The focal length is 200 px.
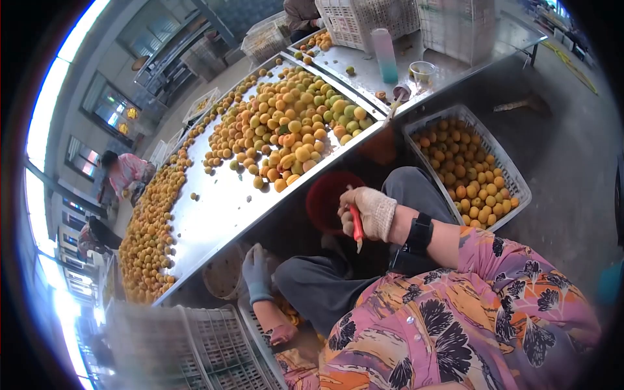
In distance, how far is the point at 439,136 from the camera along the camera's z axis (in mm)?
693

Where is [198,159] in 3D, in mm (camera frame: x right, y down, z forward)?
(-728, -242, 961)

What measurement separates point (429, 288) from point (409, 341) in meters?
0.08

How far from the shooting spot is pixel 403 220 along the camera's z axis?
29.0 cm

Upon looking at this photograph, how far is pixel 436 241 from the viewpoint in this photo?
0.26 metres

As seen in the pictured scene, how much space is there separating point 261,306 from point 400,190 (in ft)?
1.29

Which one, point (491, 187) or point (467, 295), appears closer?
point (467, 295)

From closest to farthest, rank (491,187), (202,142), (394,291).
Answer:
(394,291)
(491,187)
(202,142)

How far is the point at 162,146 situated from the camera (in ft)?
6.20

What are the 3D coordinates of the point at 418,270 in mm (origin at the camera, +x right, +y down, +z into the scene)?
(144, 108, 277)

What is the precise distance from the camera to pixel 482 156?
2.027ft

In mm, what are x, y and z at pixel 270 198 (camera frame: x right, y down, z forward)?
(-185, -9, 655)

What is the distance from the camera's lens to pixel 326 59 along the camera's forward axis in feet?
2.83

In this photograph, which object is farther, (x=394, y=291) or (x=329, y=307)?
(x=329, y=307)

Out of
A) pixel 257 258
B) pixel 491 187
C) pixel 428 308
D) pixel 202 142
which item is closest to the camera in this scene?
pixel 428 308

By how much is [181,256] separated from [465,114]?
146.4 cm

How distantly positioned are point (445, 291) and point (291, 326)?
0.998ft

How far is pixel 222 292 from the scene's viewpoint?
2.508 ft

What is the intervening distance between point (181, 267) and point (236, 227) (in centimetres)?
44.7

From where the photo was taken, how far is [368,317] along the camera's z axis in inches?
10.15

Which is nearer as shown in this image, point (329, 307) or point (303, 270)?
point (329, 307)

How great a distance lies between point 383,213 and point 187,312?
2.258 feet

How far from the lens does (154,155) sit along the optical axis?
2.05 meters
